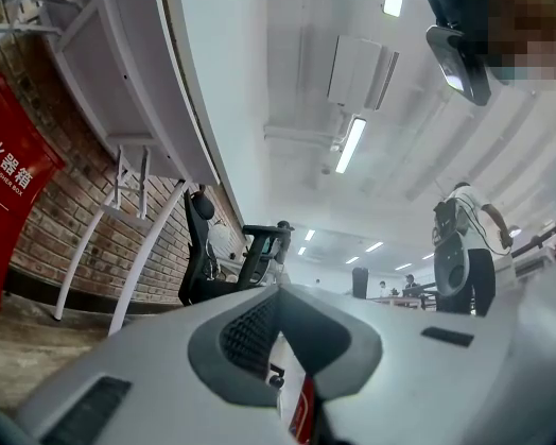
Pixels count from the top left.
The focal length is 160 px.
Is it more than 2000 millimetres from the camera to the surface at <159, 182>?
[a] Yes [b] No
[b] No

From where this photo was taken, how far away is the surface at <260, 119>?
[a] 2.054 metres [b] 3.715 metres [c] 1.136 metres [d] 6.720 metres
[a] 2.054 metres

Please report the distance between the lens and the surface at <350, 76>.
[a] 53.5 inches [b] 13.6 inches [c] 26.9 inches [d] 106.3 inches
[a] 53.5 inches

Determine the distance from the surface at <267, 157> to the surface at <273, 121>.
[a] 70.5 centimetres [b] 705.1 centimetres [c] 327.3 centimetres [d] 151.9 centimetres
[a] 70.5 centimetres

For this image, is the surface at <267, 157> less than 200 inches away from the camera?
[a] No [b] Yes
[b] Yes

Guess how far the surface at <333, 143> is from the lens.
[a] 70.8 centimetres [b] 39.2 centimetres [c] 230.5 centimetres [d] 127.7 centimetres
[c] 230.5 centimetres

